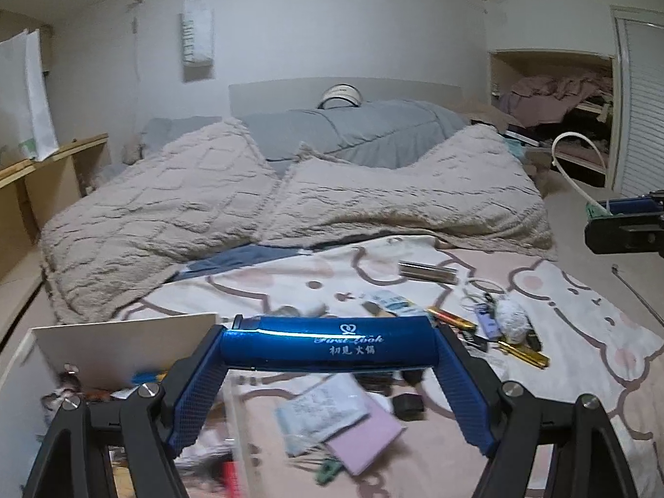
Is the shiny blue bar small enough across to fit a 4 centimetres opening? Yep.
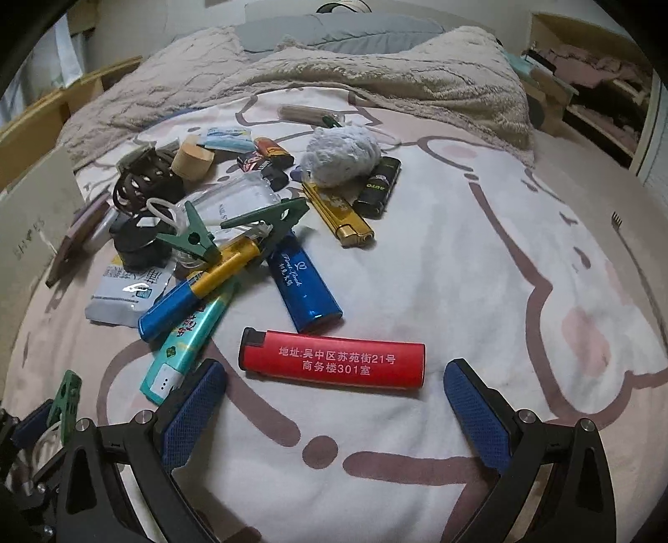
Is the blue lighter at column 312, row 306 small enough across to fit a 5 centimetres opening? Yep.
